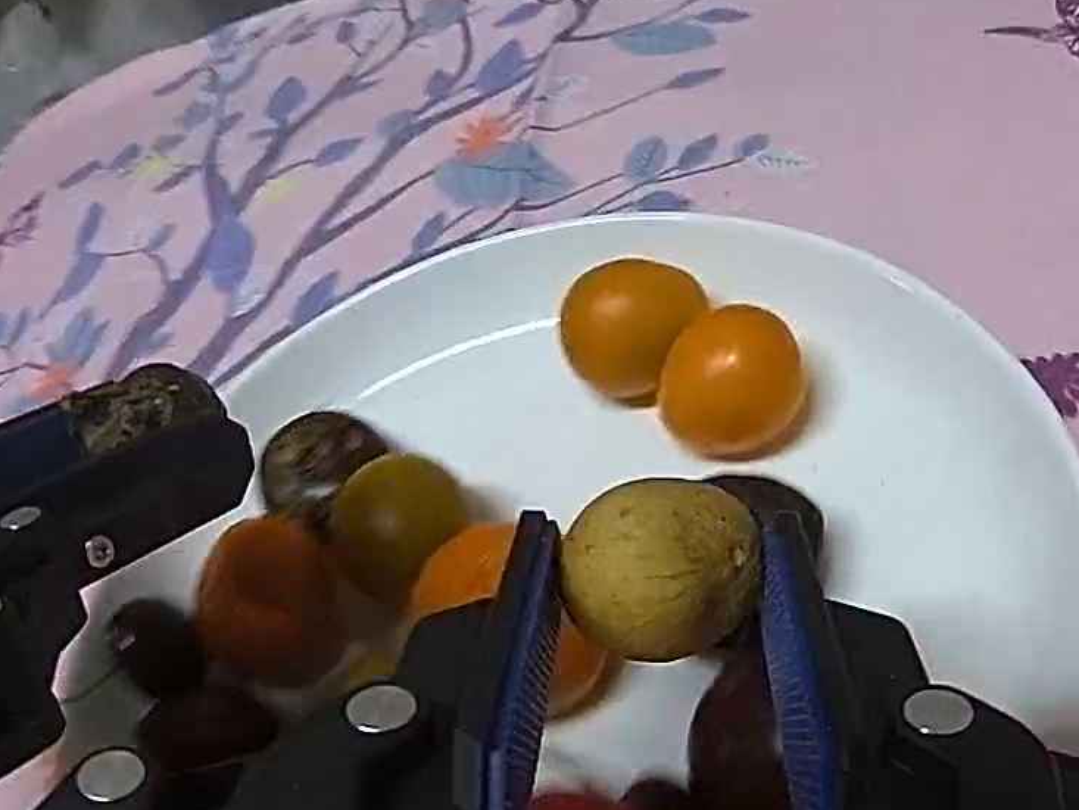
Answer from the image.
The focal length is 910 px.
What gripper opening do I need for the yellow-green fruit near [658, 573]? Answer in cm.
2.5 cm
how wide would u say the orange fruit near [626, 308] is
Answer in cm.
3.3 cm
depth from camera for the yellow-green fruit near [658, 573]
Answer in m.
0.108 m
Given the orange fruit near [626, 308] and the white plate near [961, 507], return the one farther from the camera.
the orange fruit
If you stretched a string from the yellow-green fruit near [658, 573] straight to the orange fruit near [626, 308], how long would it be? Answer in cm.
13.3 cm
